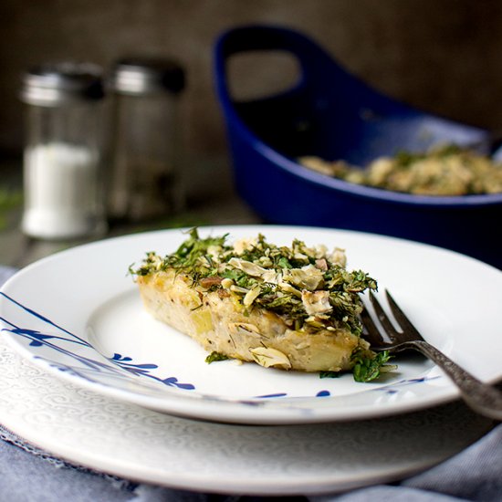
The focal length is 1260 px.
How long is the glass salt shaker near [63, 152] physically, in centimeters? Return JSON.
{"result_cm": 10.2}
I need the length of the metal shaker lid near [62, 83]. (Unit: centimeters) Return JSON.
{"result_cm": 4.5}
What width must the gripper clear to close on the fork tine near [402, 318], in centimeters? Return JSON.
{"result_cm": 0.4}
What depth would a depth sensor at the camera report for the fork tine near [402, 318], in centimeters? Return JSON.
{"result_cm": 50.6}
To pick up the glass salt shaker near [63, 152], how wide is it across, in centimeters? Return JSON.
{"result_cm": 4.3}
